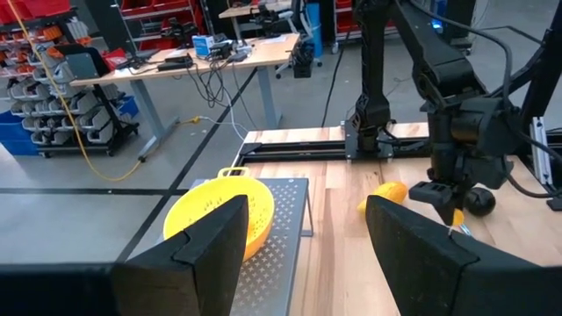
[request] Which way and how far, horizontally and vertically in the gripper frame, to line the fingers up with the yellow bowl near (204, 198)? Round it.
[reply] 13 centimeters left and 15 centimeters down
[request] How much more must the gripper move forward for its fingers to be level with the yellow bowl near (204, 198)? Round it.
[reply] ~30 centimeters
